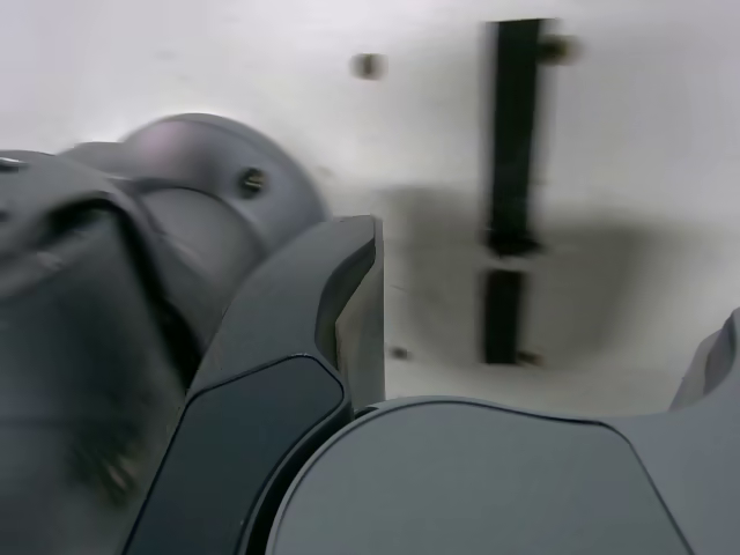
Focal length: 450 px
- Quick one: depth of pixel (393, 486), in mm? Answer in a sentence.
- Pixel (393, 486) is at a depth of 55 millimetres.
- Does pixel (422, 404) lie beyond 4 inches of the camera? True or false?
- false
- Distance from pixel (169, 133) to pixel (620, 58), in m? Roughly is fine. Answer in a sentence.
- The distance from pixel (620, 58) to pixel (169, 133) is 0.16 metres.
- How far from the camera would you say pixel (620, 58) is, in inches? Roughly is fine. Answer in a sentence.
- Measured from the camera, pixel (620, 58) is 6 inches away.
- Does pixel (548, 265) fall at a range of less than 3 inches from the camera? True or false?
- false
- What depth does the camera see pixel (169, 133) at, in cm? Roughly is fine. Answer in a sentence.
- Pixel (169, 133) appears at a camera distance of 17 centimetres.
